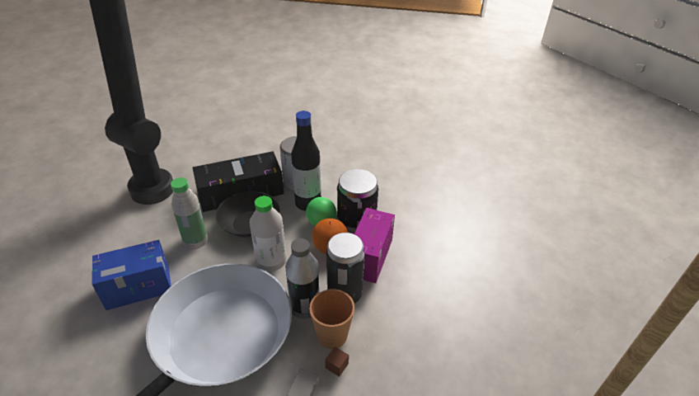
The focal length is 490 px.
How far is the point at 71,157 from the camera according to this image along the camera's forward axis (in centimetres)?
121.8

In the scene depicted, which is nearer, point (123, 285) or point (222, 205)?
point (123, 285)

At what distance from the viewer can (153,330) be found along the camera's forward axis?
81.7cm

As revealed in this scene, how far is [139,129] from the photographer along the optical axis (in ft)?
3.216

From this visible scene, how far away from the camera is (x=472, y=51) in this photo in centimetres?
169.8

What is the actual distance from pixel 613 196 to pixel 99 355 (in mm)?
1116

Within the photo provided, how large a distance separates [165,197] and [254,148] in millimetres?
263

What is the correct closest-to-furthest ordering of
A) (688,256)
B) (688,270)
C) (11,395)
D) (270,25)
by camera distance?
1. (688,270)
2. (11,395)
3. (688,256)
4. (270,25)

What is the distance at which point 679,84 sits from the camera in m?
1.415

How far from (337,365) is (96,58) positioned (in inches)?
54.04

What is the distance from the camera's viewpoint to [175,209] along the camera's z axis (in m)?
0.927

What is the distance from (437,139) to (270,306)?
2.156 ft

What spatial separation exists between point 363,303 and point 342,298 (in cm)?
9.1

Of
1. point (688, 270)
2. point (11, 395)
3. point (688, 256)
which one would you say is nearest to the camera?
point (688, 270)

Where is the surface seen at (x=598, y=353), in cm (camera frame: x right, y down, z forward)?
(42.5, 26.6, 83.7)

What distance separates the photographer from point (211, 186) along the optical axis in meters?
1.042

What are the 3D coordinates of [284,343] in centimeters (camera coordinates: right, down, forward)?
(-11.1, 25.0, 84.2)

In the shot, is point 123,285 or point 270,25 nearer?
point 123,285

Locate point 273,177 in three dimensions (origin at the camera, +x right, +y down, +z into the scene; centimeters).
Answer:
(-16.9, -4.5, 108.6)

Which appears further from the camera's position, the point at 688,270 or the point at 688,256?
the point at 688,256

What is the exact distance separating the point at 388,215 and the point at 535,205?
0.375 meters

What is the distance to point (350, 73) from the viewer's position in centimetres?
156.9

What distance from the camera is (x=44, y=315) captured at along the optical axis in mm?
876
